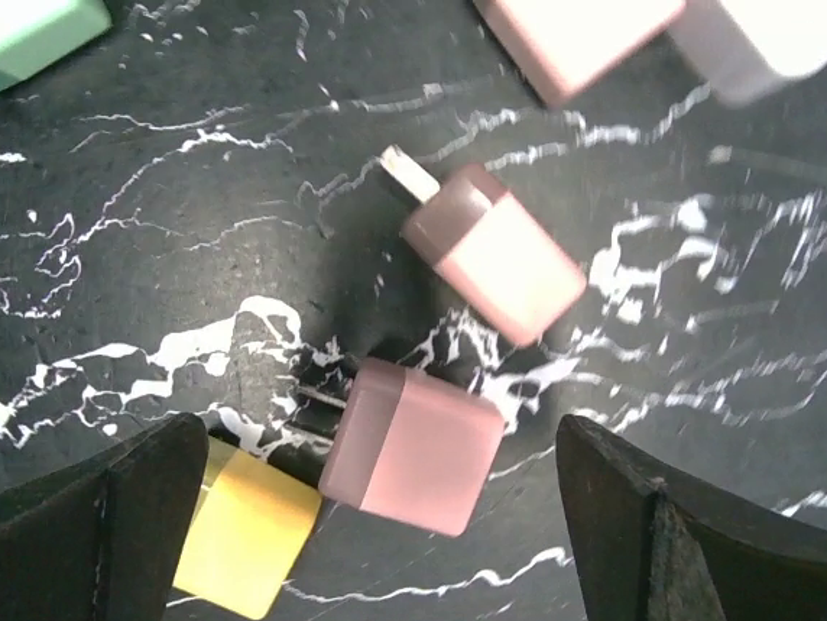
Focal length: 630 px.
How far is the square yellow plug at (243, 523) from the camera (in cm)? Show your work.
Real size ≈ 4.4 cm
Edge pixels: (211, 601), (269, 465)
Size in the image = √((269 − 211)² + (601 − 465)²) = 148 px
Distance from the camera = focal length × real size ÷ size in the image = 630 × 4.4 ÷ 148 = 18.7 cm
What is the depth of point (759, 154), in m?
0.189
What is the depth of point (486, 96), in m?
0.188
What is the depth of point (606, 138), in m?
0.189
